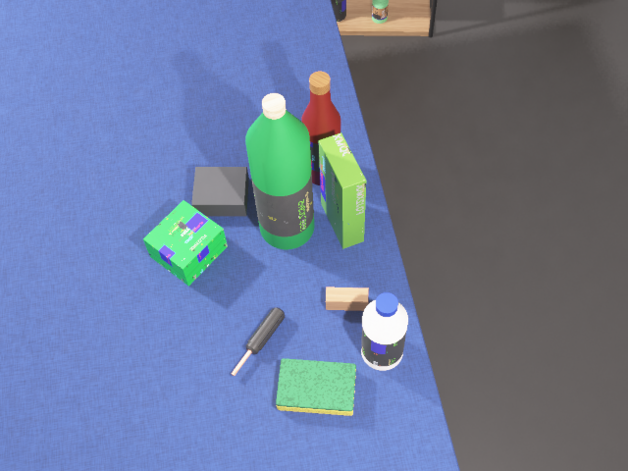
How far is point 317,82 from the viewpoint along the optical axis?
1.239 meters

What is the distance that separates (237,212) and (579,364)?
1018 millimetres

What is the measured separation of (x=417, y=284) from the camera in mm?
2125

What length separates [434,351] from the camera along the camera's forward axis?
2034 mm

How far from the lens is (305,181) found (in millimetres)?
1235

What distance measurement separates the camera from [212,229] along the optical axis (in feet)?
4.345

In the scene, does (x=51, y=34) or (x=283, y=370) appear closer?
(x=283, y=370)

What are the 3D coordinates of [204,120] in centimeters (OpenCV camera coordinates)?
(-19.0, -20.0, 150.3)

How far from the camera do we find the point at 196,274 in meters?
1.339

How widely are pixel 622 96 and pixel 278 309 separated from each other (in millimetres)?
1513

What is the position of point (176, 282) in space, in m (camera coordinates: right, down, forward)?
(-0.214, 0.072, 1.345)

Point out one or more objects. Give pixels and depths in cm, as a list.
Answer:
- screwdriver [262, 335]: 127.2 cm
- box [185, 242]: 131.4 cm

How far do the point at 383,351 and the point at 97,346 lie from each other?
0.429 m

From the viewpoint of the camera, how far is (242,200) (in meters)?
1.375

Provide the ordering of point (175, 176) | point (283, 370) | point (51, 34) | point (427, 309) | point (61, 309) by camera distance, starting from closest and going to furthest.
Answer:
point (283, 370) < point (61, 309) < point (175, 176) < point (51, 34) < point (427, 309)

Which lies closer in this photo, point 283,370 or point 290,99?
point 283,370

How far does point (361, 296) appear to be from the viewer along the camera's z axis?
1.288m

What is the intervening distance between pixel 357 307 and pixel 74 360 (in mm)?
428
